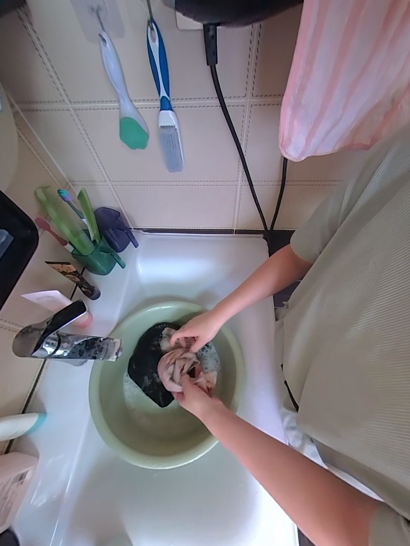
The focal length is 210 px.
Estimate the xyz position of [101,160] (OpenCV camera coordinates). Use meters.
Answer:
(-0.218, -0.238, 0.438)

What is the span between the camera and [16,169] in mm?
403

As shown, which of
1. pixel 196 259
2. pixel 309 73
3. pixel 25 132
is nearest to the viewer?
pixel 309 73

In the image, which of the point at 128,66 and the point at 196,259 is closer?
the point at 128,66

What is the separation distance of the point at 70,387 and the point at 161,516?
0.927 ft

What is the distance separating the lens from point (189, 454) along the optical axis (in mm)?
348

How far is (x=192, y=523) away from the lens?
0.34m

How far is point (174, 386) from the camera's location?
0.42 meters

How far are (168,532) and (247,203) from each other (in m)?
0.64

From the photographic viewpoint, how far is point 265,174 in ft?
1.45

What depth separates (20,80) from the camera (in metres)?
0.33

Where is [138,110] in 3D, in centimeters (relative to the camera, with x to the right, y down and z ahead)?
(-11.4, -27.9, 35.4)

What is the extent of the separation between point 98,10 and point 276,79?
0.25 metres

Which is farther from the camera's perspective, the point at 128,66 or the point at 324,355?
the point at 128,66

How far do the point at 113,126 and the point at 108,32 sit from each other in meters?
0.12

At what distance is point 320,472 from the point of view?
0.882ft

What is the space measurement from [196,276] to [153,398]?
0.32 m

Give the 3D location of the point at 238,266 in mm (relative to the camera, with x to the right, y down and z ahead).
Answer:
(91, -17, 567)

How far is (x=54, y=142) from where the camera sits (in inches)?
16.31

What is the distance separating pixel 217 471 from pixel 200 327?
0.27 m

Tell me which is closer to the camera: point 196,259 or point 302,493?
point 302,493

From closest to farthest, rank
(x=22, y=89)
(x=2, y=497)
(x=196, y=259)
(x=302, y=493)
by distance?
(x=302, y=493) → (x=2, y=497) → (x=22, y=89) → (x=196, y=259)

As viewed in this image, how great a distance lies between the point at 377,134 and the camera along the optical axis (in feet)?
0.79
